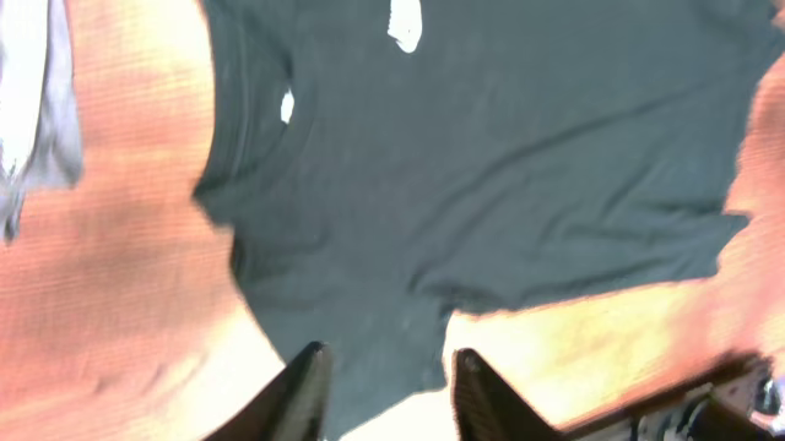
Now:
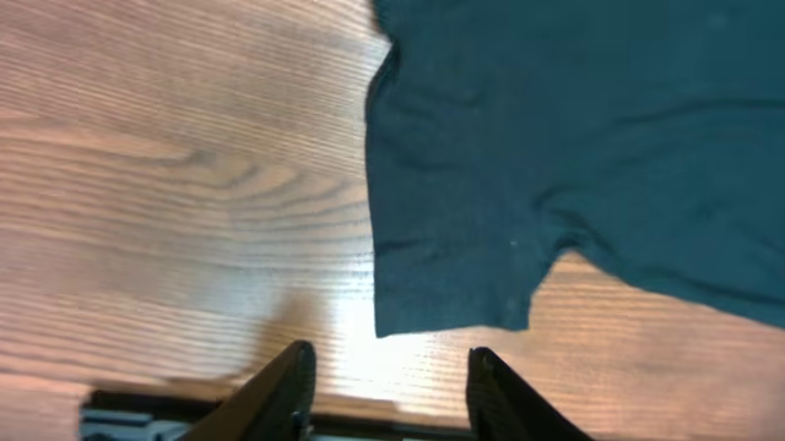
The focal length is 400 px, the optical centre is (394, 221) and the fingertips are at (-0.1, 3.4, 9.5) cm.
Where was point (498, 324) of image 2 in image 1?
[422, 389]
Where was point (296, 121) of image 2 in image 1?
[181, 318]
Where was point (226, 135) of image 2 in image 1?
[124, 355]
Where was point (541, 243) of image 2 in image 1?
[429, 314]
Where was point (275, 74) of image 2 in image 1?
[145, 292]
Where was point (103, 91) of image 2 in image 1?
out of view
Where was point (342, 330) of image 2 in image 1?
out of view
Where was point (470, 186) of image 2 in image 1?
[349, 301]
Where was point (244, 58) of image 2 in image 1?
[111, 292]
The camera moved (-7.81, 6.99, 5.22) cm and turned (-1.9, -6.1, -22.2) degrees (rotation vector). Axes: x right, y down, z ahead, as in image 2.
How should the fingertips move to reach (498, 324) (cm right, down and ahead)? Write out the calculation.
Match in image 1: (422, 389)
Lens distortion: small
With the camera's turn undone = (422, 389) rotated by (1.9, 6.1, 22.2) degrees = (401, 381)
Parallax in x = 401 - 498 = -97 px
Pixels from centre = 401 - 394 = 7 px
Depth = (focal length × move right - pixels from centre × move ahead) / parallax = (400 × (-7.81) - 7 × 5.22) / (-97) = (-3124 - 36.54) / (-97) = -3160.54 / (-97) = 32.6 cm
Right of the camera = (x - centre x) × depth / focal length = (498 - 394) × 32.6 / 400 = 8.5 cm
Down from the camera = (y - centre y) × depth / focal length = (324 - 221) × 32.6 / 400 = 8.4 cm
Offset = (right, down, depth) - fingertips = (8.5, 8.4, 32.6) - (-0.1, 3.4, 9.5) = (8.6, 5.0, 23.1) cm
Is that point where the fingertips would close? no
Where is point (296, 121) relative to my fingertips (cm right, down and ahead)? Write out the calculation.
Match in image 1: (181, 318)
Lens distortion: small
With the camera's turn undone = (181, 318) rotated by (1.9, 6.1, 22.2) degrees = (216, 225)
Parallax in y = 225 - 121 = 104 px
Pixels from centre = 225 - 221 = 4 px
Depth = (focal length × move down - pixels from centre × move ahead) / parallax = (400 × 6.99 - 4 × 5.22) / 104 = (2796 - 20.88) / 104 = 2775.12 / 104 = 26.7 cm
Right of the camera = (x - centre x) × depth / focal length = (296 - 394) × 26.7 / 400 = -6.5 cm
Down from the camera = (y - centre y) × depth / focal length = (121 - 221) × 26.7 / 400 = -6.7 cm
Offset = (right, down, depth) - fingertips = (-6.5, -6.7, 26.7) - (-0.1, 3.4, 9.5) = (-6.4, -10.1, 17.2) cm
Is that point where the fingertips would close? no
